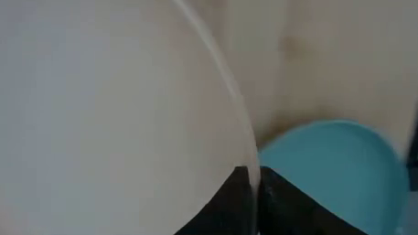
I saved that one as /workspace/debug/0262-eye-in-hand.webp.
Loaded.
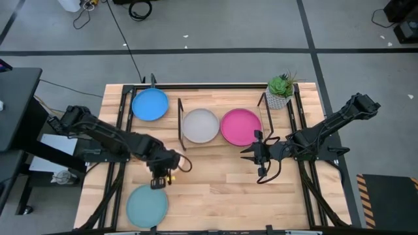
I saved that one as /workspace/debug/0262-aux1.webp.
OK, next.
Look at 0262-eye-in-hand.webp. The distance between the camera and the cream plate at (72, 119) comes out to 5 in.
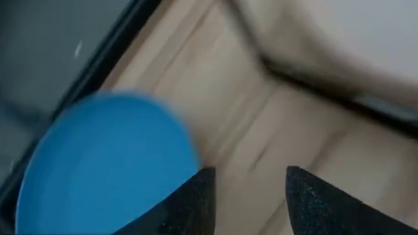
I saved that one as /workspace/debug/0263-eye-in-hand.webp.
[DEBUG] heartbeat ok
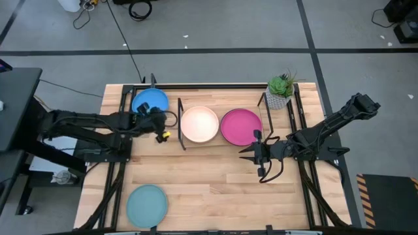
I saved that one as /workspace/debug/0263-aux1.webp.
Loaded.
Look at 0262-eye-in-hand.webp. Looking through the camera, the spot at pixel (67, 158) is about 6 in away.
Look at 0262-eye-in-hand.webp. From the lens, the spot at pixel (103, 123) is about 5 in away.
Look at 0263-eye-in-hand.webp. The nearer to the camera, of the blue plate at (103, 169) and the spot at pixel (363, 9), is the spot at pixel (363, 9).
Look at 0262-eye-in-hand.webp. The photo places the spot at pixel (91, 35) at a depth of 5 in.
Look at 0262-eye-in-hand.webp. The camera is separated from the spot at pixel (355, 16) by 9 in.
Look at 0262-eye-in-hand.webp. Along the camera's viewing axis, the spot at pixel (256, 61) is 9 in out.
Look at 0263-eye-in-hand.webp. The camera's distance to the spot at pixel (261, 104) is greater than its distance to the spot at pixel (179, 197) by 7 in.
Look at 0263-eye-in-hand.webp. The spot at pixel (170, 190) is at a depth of 10 in.
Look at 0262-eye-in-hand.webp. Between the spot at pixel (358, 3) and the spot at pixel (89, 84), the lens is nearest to the spot at pixel (89, 84).
